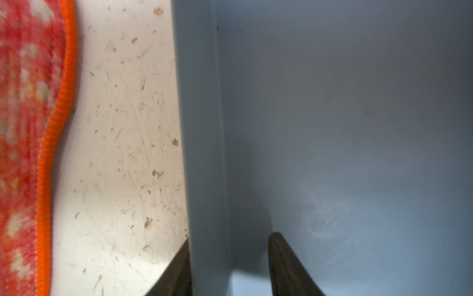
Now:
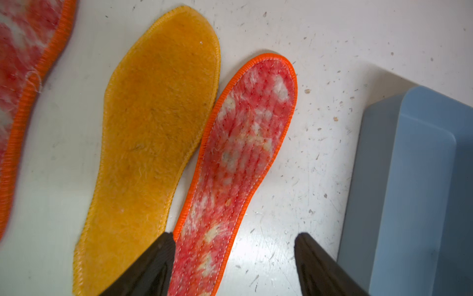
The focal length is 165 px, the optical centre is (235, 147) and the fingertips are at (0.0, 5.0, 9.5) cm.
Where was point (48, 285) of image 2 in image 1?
out of view
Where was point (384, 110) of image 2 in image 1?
out of view
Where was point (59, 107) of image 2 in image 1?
out of view
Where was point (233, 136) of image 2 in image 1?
[2, 97]
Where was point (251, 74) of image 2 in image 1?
out of view
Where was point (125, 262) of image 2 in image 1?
out of view
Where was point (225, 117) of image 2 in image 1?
out of view
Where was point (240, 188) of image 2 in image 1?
[28, 162]
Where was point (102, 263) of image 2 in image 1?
out of view
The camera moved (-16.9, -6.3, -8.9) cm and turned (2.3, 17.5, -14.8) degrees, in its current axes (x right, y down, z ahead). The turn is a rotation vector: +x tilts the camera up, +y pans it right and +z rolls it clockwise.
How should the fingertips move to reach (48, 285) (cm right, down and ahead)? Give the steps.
Match in image 1: out of view, so can't triangulate
Depth ≈ 12.8 cm
Right of the camera ≈ -14.6 cm
Down from the camera ≈ 10.1 cm
From the fingertips = (right, down, depth) - fingertips = (-14.6, 10.1, 12.8) - (0.0, 5.0, 9.5) = (-14.6, 5.1, 3.3) cm
Between the fingers? no
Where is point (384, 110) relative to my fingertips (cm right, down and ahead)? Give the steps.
Match in image 1: out of view, so can't triangulate
Depth ≈ 16.6 cm
Right of the camera ≈ 15.1 cm
Down from the camera ≈ -3.5 cm
From the fingertips = (right, down, depth) - fingertips = (15.1, -3.5, 16.6) - (0.0, 5.0, 9.5) = (15.1, -8.5, 7.1) cm
Between the fingers? no
